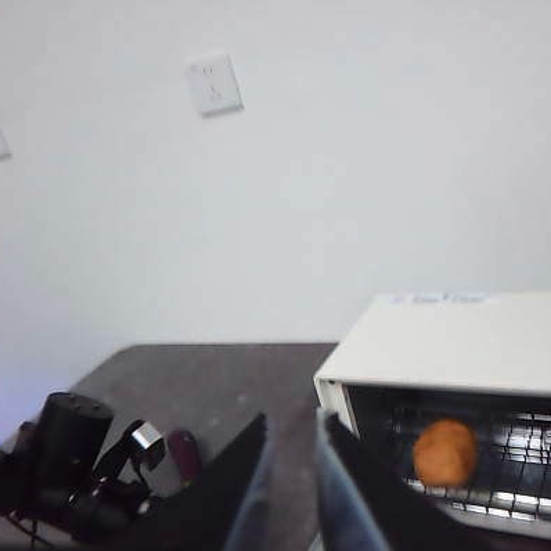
Would the potato make it through a 30 mm-wide passage? Yes or no? no
Please give distance of the oven at x=512, y=339 from the potato at x=446, y=452. Measure in mm. Just the number. 141
